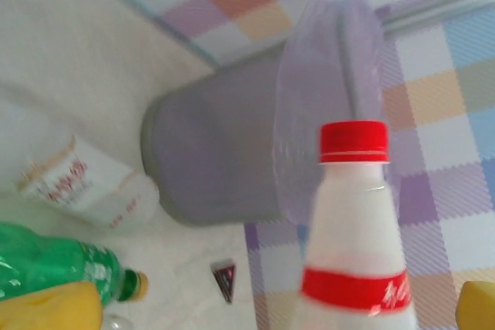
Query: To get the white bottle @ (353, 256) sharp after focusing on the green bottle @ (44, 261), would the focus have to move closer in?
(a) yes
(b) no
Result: a
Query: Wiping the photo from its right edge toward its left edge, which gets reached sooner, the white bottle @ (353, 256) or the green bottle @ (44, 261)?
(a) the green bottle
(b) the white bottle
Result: b
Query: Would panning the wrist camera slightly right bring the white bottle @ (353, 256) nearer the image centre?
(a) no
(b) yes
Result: b
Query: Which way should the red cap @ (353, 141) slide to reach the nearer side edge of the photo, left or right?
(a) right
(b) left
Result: a
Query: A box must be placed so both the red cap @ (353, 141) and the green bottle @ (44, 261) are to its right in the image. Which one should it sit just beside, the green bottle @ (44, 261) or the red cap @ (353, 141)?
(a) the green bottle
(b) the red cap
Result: a
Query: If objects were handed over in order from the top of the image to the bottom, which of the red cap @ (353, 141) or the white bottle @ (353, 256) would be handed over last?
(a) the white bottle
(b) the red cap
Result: a
